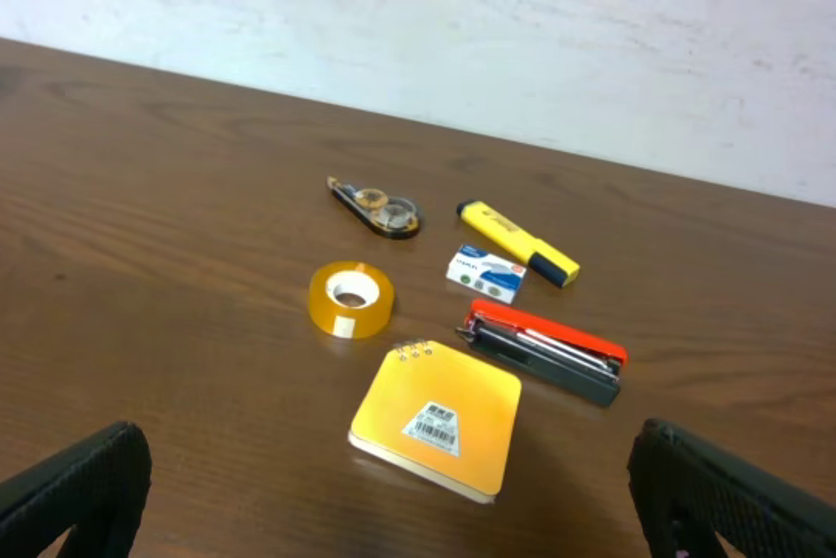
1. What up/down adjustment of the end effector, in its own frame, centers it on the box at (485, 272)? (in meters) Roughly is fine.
0.08 m down
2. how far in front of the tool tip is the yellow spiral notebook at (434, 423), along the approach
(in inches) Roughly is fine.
5 in
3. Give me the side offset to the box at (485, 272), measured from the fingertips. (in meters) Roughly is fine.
0.07 m to the right
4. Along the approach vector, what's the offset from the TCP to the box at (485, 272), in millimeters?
264 mm
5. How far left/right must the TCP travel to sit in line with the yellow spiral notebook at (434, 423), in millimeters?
27 mm to the right
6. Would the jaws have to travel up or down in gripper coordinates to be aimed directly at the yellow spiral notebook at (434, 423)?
down
